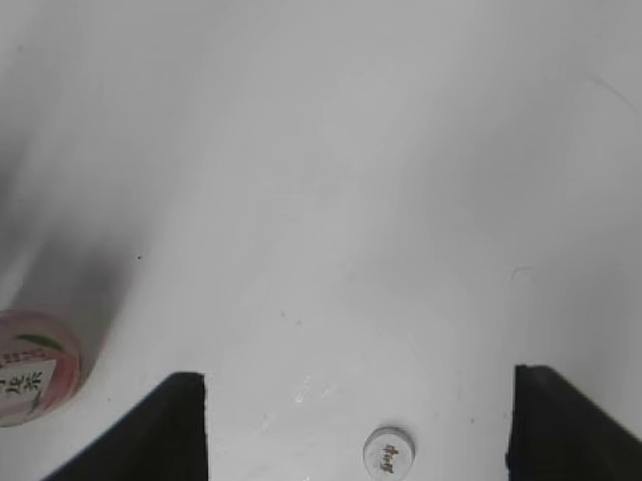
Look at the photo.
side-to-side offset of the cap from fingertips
2.1 cm right
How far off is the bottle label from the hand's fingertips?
about 26.3 cm
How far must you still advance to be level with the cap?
about 21.0 cm
